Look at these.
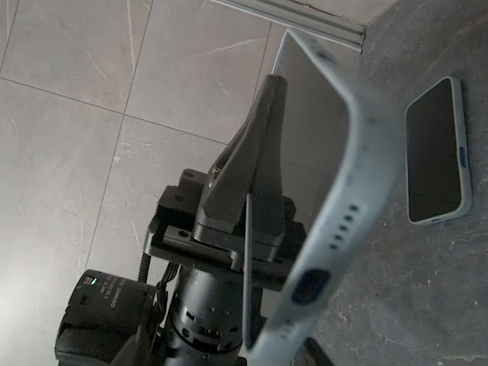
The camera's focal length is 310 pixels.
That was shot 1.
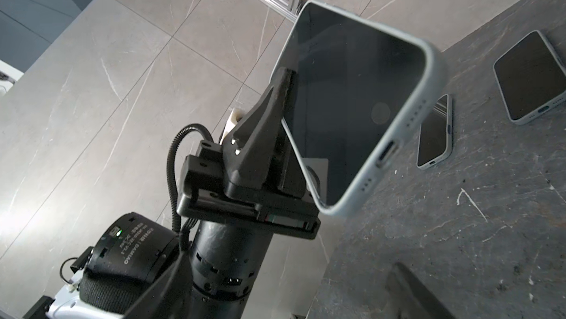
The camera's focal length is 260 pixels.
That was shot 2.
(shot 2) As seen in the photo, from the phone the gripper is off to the left.
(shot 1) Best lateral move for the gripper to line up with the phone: right.
